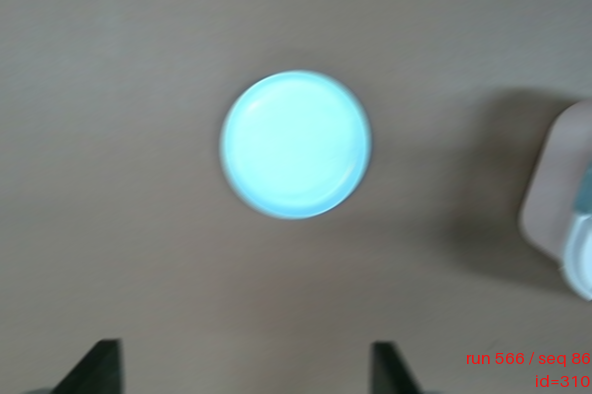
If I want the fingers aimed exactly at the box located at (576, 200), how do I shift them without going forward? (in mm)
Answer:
316 right, then 43 up
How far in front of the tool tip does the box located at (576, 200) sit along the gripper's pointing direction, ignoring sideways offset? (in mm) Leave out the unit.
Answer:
265
